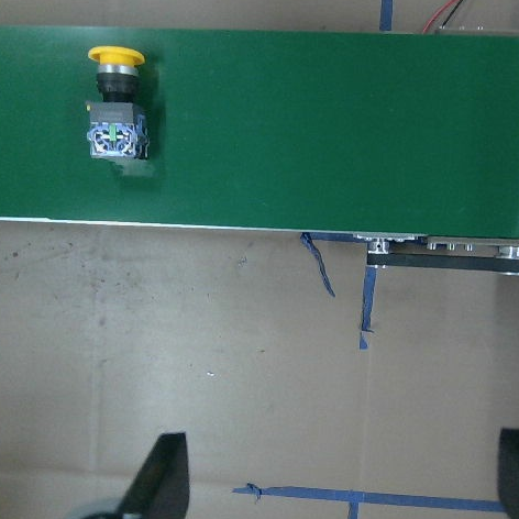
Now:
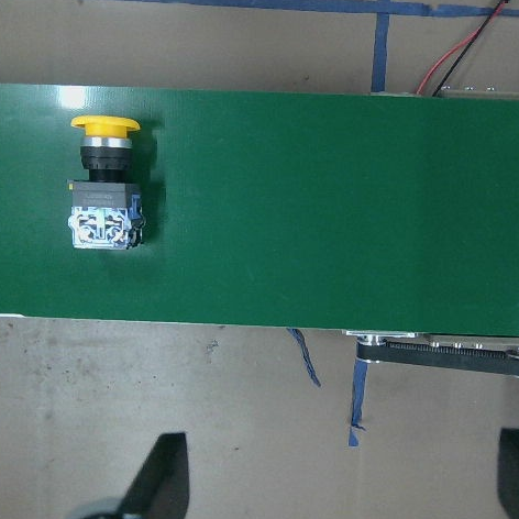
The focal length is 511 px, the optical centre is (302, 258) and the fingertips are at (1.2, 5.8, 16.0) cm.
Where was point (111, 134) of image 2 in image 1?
[121, 62]
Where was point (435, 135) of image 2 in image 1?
[431, 66]
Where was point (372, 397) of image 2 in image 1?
[379, 306]
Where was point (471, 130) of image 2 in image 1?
[462, 61]
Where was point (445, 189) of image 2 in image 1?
[439, 112]
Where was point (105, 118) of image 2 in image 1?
[115, 48]
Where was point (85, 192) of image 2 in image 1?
[99, 111]
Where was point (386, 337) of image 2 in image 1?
[391, 242]
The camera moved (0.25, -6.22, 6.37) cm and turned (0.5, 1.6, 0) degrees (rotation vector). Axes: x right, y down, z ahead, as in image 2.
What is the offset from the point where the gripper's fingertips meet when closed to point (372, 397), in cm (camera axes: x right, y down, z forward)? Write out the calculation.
Same point in image 1: (379, 306)
Lens distortion: small
With the camera's turn undone = (379, 306) rotated by (-0.5, -1.6, 0) degrees = (365, 310)
Shift in y = 310 − 397 = -87 px
Pixels from centre = 310 − 258 = 52 px
Depth = (focal length × move down − pixels from centre × move ahead) / shift = (511 × (-6.22) − 52 × 6.37) / (-87) = (-3178.42 − 331.24) / (-87) = -3509.66 / (-87) = 40.3 cm
Right of the camera = (x − centre x) × depth / focal length = (372 − 302) × 40.3 / 511 = 5.5 cm
Down from the camera = (y − centre y) × depth / focal length = (397 − 258) × 40.3 / 511 = 11.0 cm
From the fingertips = (right, down, depth) − fingertips = (5.5, 11.0, 40.3) − (1.2, 5.8, 16.0) = (4.3, 5.2, 24.3) cm
If I closed now, would that point be between the fingertips? no
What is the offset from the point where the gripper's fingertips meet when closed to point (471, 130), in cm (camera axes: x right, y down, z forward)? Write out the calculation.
Same point in image 1: (462, 61)
Lens distortion: small
With the camera's turn undone = (462, 61) rotated by (-0.5, -1.6, 0) degrees = (446, 68)
Shift in y = 68 − 130 = -62 px
Pixels from centre = 68 − 258 = -190 px
Depth = (focal length × move down − pixels from centre × move ahead) / shift = (511 × (-6.22) − (-190) × 6.37) / (-62) = (-3178.42 − (-1210.3)) / (-62) = -1968.12 / (-62) = 31.7 cm
Right of the camera = (x − centre x) × depth / focal length = (471 − 302) × 31.7 / 511 = 10.5 cm
Down from the camera = (y − centre y) × depth / focal length = (130 − 258) × 31.7 / 511 = -7.9 cm
From the fingertips = (right, down, depth) − fingertips = (10.5, -7.9, 31.7) − (1.2, 5.8, 16.0) = (9.3, -13.7, 15.7) cm
If I closed now, would that point be between the fingertips? no
